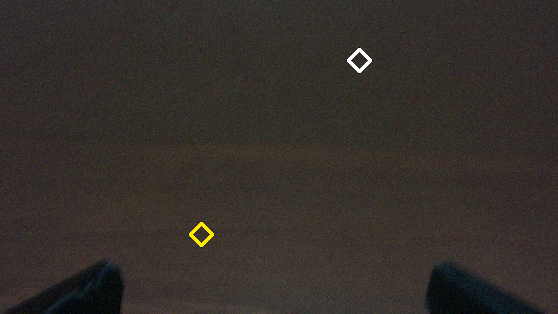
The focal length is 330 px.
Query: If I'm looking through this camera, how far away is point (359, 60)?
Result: 56.2 cm
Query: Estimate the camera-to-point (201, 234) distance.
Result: 39.8 cm
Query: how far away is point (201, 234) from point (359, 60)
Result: 38.3 cm
